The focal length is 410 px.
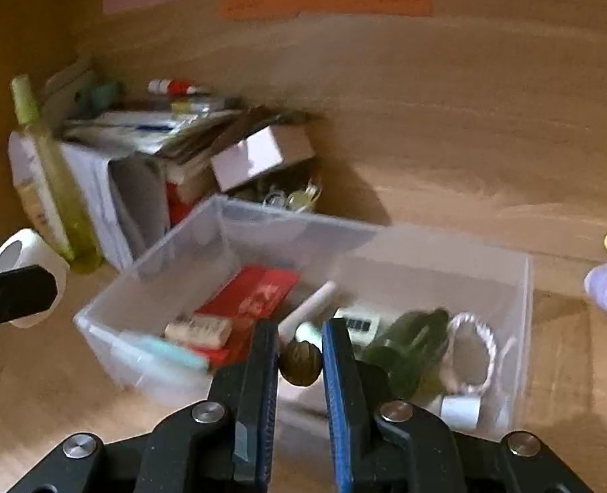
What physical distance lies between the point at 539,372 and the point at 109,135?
1.354 ft

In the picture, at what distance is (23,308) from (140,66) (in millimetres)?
401

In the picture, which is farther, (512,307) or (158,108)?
(158,108)

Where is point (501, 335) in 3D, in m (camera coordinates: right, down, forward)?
(0.146, 0.067, 0.276)

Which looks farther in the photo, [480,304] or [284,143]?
[284,143]

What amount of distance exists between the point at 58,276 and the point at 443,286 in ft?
0.805

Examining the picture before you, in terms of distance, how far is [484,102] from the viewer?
0.306 meters

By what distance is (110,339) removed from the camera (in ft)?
0.729

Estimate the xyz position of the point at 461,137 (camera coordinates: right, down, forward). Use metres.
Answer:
(0.138, -0.094, 0.332)

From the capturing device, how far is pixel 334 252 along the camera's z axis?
1.041 feet

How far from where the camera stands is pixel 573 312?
0.289 meters

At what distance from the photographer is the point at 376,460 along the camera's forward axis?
70mm

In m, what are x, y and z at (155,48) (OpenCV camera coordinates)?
(-0.170, -0.227, 0.416)

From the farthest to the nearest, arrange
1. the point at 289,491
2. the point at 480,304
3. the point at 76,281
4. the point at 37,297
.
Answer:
1. the point at 76,281
2. the point at 480,304
3. the point at 289,491
4. the point at 37,297

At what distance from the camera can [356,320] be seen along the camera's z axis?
29.2 centimetres

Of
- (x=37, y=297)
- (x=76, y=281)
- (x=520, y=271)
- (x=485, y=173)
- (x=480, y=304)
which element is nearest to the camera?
(x=37, y=297)

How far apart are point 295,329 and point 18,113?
1.040 feet

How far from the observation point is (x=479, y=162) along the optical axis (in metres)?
0.337

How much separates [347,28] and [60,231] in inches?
13.45

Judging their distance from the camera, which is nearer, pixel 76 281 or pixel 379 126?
pixel 379 126

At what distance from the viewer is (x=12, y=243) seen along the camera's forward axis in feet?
0.504

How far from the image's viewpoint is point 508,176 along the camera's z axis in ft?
1.086

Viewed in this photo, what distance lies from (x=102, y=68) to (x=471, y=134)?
453 millimetres
